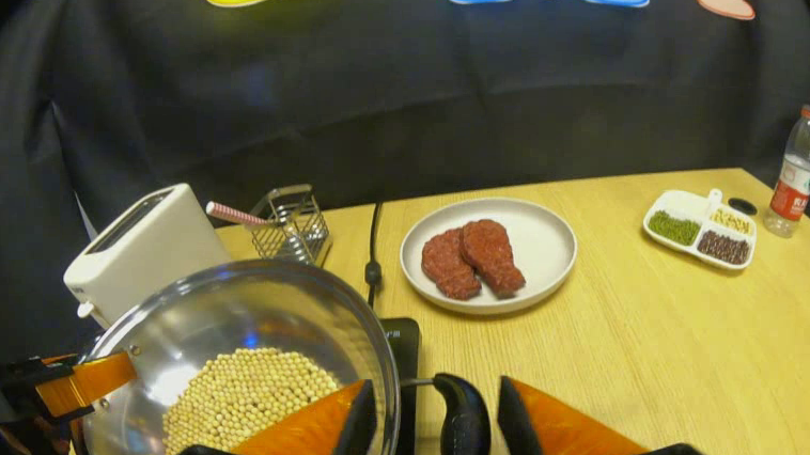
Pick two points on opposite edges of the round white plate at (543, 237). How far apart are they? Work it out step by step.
True size ≈ 20.4 cm
Edge pixels: (400, 255), (575, 255)
Size in pixels = 575 − 400 = 175 px
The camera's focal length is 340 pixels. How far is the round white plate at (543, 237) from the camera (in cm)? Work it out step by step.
Distance = focal length × true size ÷ size in pixels = 340 × 20.4 ÷ 175 = 39.6 cm
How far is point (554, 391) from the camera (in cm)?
24.7
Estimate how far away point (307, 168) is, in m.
0.573
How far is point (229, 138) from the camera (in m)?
0.516
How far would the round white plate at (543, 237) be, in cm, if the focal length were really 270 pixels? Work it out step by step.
Distance = focal length × true size ÷ size in pixels = 270 × 20.4 ÷ 175 = 31.5 cm
